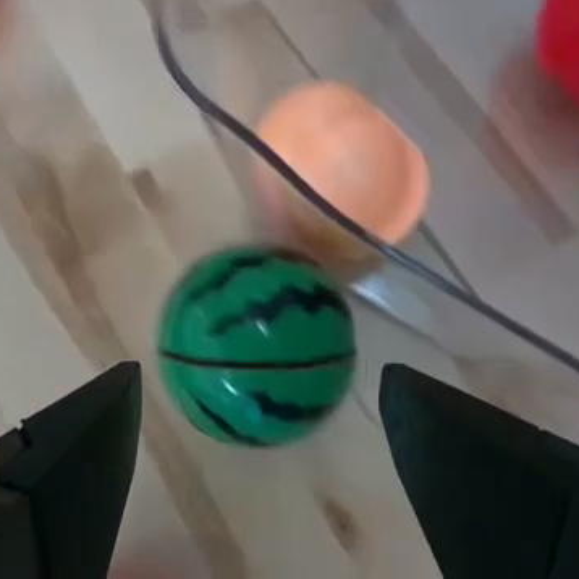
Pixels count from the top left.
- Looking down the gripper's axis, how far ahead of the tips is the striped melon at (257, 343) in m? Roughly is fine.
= 0.03
